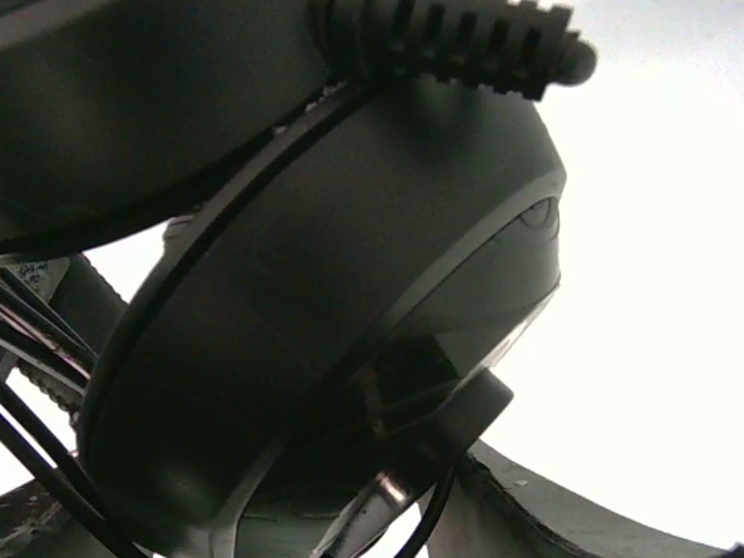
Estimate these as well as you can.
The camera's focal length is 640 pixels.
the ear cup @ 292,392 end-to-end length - 8.1cm
